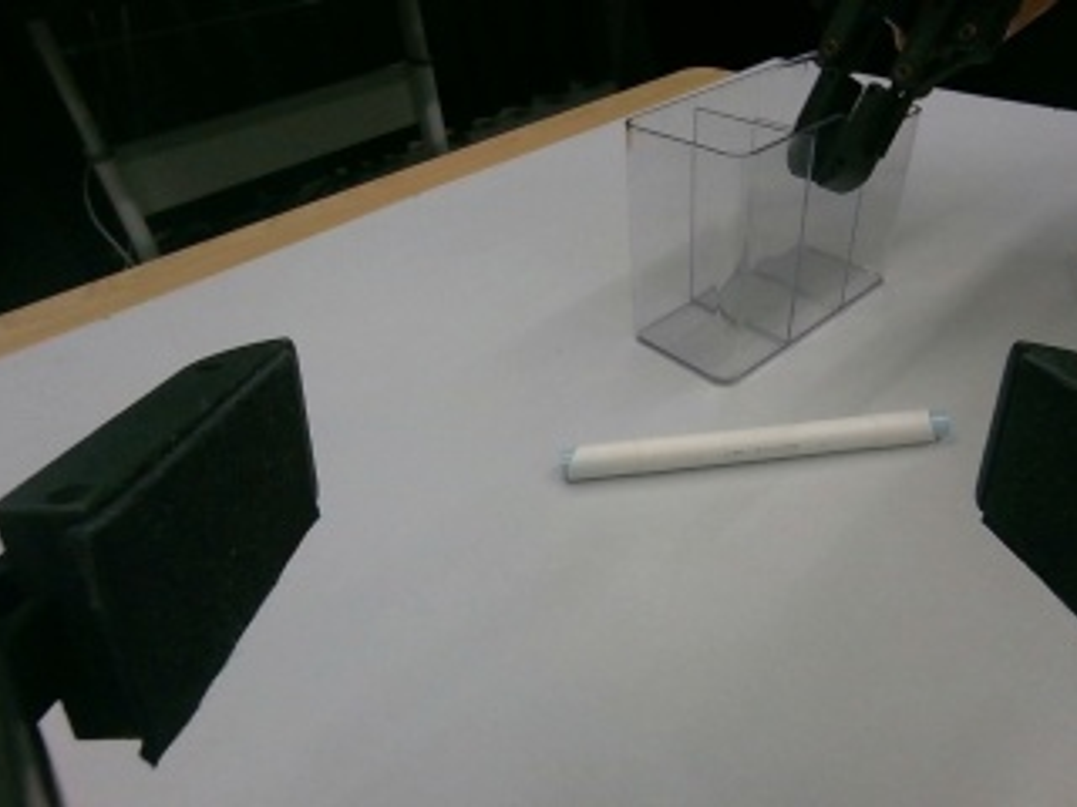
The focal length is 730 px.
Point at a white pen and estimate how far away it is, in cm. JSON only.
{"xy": [752, 445], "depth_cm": 27.3}
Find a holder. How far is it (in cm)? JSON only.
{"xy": [752, 237], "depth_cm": 27.3}
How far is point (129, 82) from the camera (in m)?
1.75
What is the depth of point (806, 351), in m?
0.33
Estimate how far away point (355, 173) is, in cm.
226.8
